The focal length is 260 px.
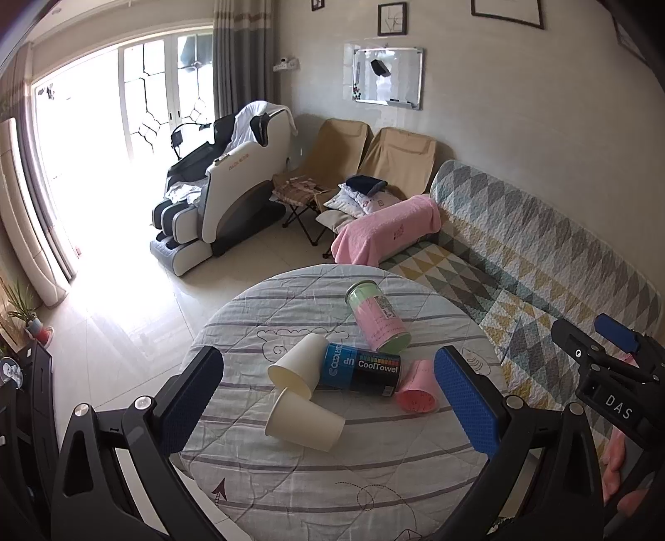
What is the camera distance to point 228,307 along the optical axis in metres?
0.48

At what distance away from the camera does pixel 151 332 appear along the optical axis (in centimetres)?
125.8

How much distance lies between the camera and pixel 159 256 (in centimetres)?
164.5

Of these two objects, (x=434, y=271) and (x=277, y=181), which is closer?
(x=434, y=271)

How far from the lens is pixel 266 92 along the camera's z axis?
213.2cm

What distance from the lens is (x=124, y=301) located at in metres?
1.43

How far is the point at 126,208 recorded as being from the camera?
197.4 centimetres

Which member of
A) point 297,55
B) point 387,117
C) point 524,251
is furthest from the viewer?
point 297,55

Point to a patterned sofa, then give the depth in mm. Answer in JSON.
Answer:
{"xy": [519, 266], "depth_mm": 985}

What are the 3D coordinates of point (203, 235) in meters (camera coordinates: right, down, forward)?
(-0.823, -0.254, 1.564)

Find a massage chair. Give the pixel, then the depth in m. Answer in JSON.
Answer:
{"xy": [224, 191], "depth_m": 1.529}

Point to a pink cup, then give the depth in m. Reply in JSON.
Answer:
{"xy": [417, 393], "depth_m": 0.297}

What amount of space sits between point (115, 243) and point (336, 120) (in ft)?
7.98

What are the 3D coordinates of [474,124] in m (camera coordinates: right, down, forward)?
(0.821, -0.829, 1.068)

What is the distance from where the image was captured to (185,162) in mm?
1712

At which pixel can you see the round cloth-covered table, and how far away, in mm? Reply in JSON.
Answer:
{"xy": [374, 490], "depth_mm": 234}

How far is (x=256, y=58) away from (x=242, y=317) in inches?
105.56

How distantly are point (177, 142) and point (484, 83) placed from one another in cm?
215.9

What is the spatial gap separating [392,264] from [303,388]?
90.9 cm

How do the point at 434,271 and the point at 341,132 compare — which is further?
the point at 341,132

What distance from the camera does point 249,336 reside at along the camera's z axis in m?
0.43
